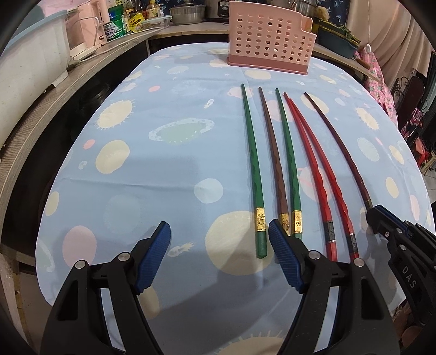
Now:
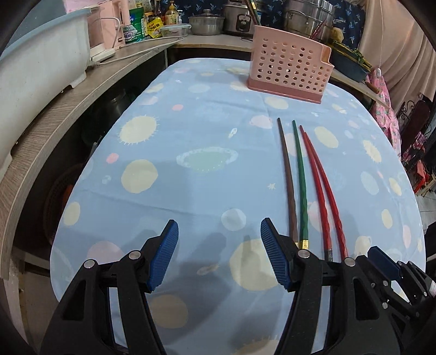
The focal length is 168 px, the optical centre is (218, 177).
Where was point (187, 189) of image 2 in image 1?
[158, 162]
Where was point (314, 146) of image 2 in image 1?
[301, 111]
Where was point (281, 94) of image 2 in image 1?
[263, 67]
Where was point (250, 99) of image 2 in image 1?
[230, 73]
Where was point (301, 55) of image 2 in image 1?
[280, 25]
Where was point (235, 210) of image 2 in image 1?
[210, 180]
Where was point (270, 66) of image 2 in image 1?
[248, 39]
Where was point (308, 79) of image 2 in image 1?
[290, 49]
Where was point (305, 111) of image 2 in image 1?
[289, 80]
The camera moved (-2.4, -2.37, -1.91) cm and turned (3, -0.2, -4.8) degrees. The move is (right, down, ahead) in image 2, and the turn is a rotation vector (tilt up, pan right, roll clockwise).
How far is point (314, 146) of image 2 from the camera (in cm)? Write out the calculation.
Same point in image 1: (301, 111)
Lens distortion: too large to triangulate
Estimated depth ≈ 22.8 cm
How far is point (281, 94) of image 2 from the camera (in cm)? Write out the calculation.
Same point in image 1: (263, 67)
Lens distortion: too large to triangulate
Estimated depth ≈ 31.3 cm
